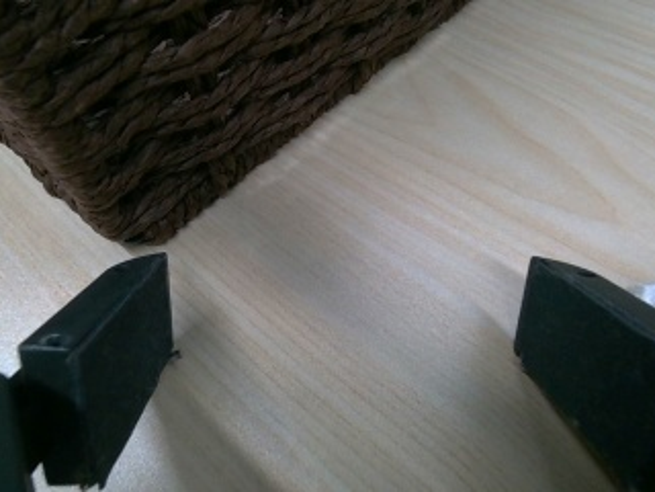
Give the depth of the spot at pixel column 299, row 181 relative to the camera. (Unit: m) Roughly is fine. 0.12
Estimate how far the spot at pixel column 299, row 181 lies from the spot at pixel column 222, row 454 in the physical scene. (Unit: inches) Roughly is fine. 3
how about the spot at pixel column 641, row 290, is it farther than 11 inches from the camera Nope
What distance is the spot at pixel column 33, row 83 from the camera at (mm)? 69
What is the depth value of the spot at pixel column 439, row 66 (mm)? 152
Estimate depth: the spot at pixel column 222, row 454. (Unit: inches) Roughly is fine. 4
